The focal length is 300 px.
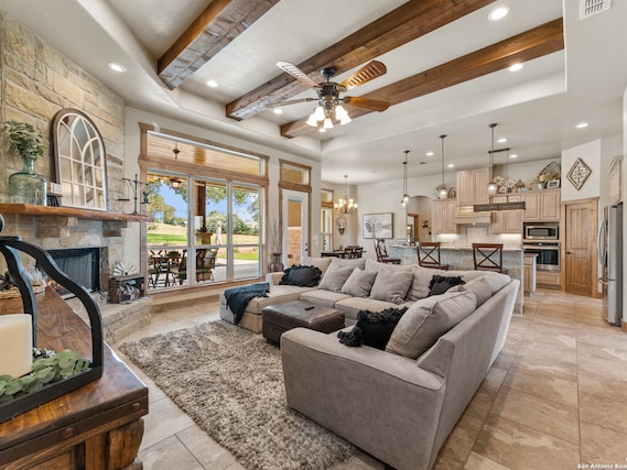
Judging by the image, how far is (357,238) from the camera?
36.8ft

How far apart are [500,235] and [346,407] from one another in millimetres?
7573

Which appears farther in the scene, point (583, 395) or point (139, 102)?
point (139, 102)

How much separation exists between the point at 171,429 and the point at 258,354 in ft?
3.72

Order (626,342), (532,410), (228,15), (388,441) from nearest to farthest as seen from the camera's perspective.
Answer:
(388,441) → (532,410) → (228,15) → (626,342)

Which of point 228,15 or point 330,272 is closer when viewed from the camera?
point 228,15

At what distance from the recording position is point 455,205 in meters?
8.15

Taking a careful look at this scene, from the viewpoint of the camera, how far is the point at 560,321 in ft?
13.6

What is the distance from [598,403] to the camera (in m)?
2.20

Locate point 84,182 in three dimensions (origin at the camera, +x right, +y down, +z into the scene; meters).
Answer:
(-2.68, -0.62, 3.52)

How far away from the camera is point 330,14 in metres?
2.86

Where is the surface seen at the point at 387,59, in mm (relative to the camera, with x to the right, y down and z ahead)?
(910, -2151, 3604)

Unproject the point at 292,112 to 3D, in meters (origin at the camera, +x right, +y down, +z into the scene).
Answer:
(-0.36, -2.15, 5.19)

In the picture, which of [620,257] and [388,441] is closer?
[388,441]

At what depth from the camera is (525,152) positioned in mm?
6546

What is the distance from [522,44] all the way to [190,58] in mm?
3591

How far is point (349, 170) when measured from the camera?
852 centimetres

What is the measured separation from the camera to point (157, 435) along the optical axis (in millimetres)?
1935

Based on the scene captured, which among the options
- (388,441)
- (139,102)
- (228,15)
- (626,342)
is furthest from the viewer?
(139,102)

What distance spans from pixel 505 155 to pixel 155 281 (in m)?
7.82

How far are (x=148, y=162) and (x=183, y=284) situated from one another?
2101 millimetres

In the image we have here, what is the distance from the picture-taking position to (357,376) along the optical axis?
1636 millimetres

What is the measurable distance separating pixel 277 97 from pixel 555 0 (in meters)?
3.16
